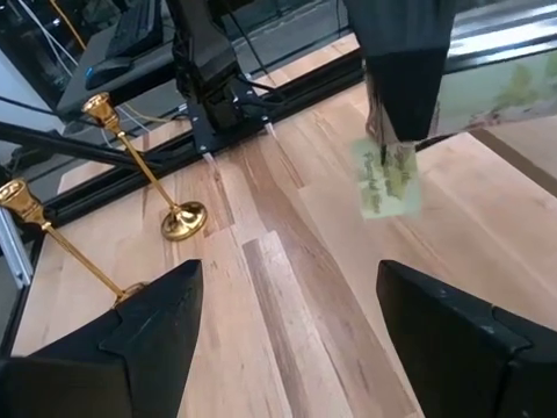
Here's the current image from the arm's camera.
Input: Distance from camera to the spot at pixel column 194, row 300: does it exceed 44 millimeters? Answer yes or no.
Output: yes
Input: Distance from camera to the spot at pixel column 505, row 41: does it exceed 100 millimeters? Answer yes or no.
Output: yes
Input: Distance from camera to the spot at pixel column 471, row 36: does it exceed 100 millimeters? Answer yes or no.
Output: yes
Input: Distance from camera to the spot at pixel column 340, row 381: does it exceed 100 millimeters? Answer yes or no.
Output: yes
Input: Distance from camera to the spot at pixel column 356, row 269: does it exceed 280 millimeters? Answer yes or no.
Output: yes
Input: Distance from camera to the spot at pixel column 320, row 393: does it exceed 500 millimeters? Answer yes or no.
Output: no
